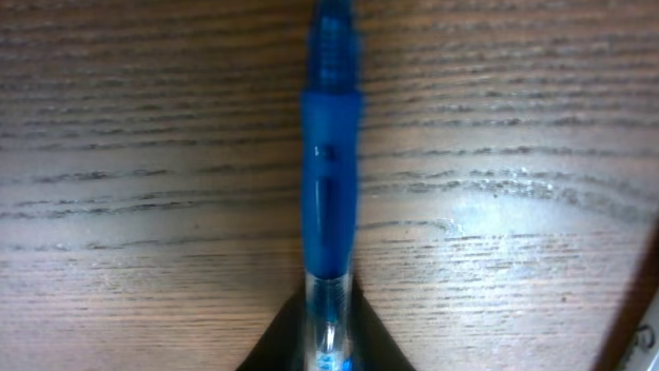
For this image, is the blue pen @ [329, 176] less than 10 centimeters away from the camera? Answer yes or no.
Yes.

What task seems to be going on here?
Picking up a pen

Let me know how far beyond the spot at [219, 50] the spot at [401, 276] sits along the viewing direction. Give it in centimetres. Tell me briefly.
Around 2.6 centimeters, I think.

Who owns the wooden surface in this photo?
Can't tell from the photo

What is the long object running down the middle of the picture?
It is a blue pen with a clear section near the bottom.

